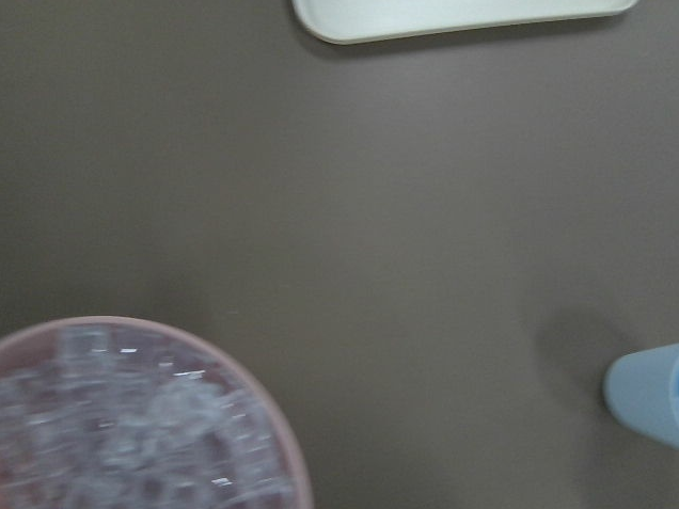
Operator: Tell me how far into the scene the point at column 389, row 267 sits, measured from the camera. (in mm) Number only.
Robot: 370
Operator: how far apart the point at column 389, row 267 and the point at column 142, row 212
(in mm) Number only.
Robot: 184
Operator: Camera distance of the point at column 142, row 212 in mm? Number only.
Robot: 360
Operator: How far away from the viewer does the point at column 358, row 309 sit in mm? Number only.
Robot: 361
Operator: How far back from the lens is the point at column 321, row 491 in mm? Number only.
Robot: 335
Operator: Please report the distance between the lens and the point at column 297, row 129. (in mm) Number only.
Robot: 383
